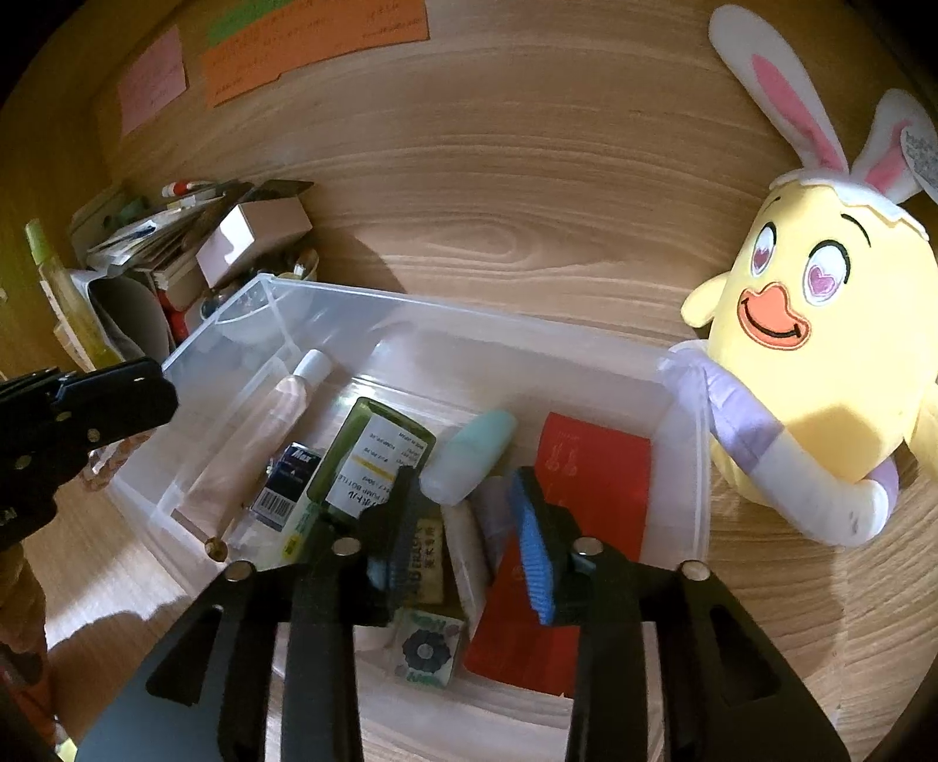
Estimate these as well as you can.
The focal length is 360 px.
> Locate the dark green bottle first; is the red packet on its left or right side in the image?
right
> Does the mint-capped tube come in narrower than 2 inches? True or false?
true
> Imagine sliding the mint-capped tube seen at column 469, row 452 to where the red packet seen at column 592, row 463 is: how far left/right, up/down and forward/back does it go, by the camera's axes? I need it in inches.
right: 2.2 inches, down: 0.2 inches, back: 0.4 inches
